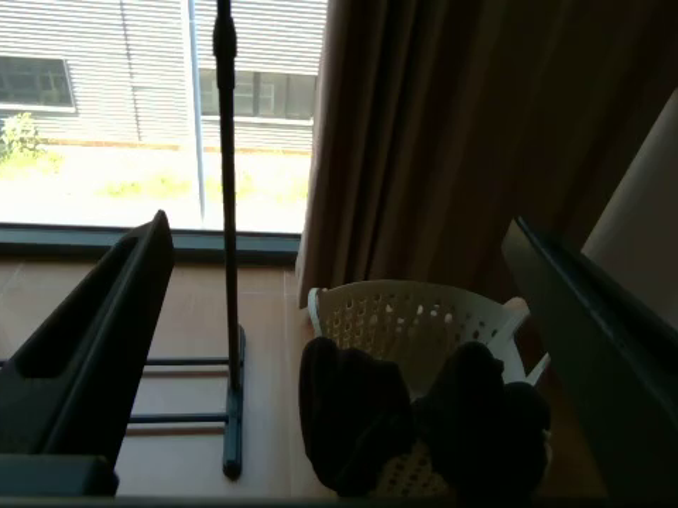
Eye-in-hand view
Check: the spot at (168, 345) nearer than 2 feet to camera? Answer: Nope
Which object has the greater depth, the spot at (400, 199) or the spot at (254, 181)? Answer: The spot at (254, 181)
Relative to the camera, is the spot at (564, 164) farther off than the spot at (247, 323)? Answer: Nope
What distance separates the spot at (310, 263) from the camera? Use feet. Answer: 4.3 feet
